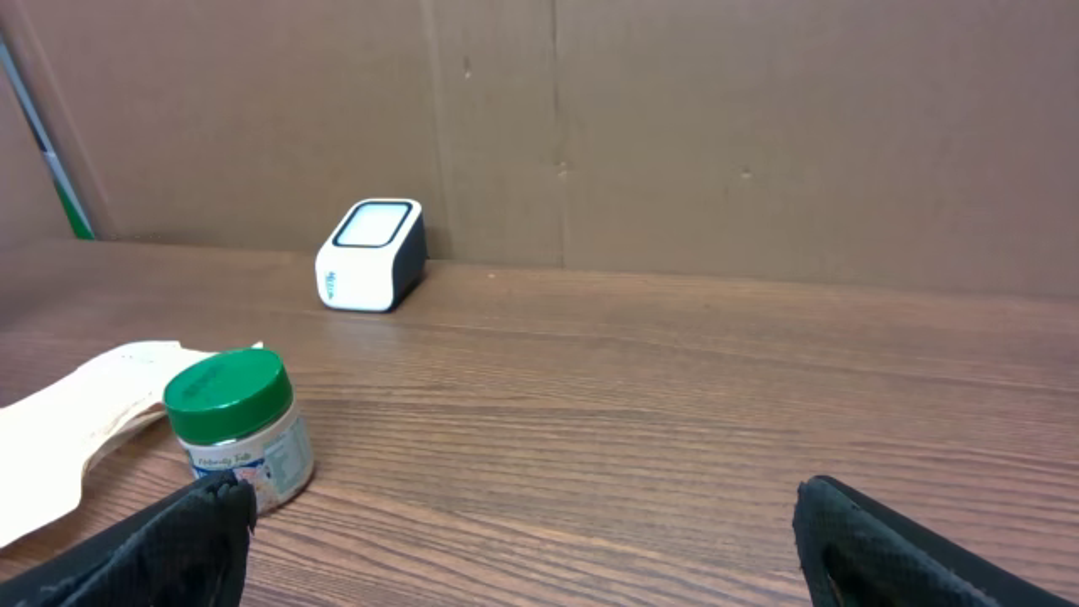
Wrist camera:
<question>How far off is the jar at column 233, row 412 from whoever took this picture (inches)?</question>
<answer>12</answer>
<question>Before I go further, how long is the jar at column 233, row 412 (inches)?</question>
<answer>4</answer>
